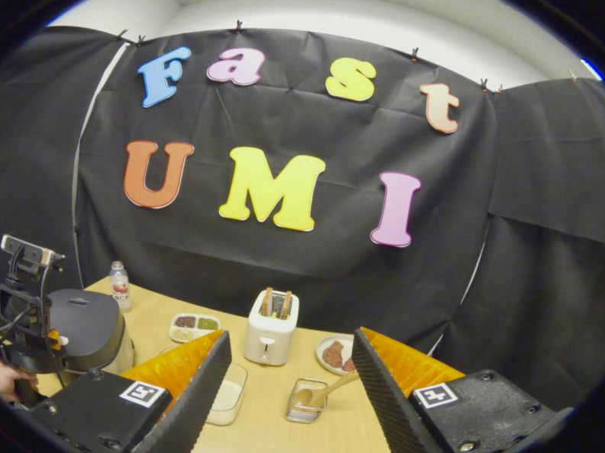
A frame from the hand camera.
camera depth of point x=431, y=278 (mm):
868
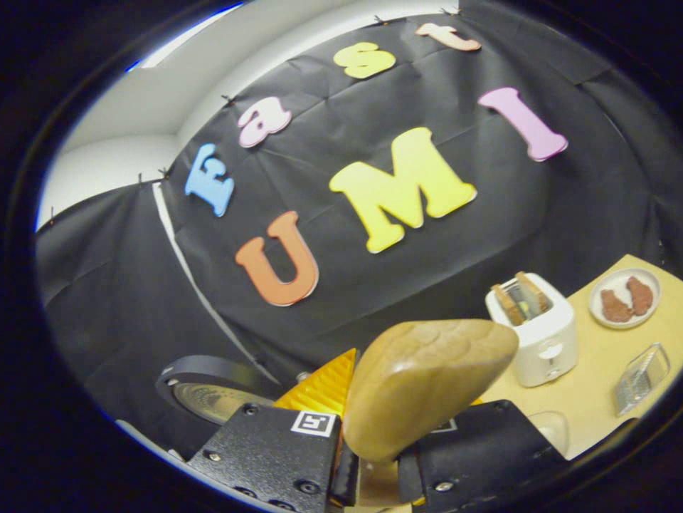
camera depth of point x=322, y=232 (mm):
707
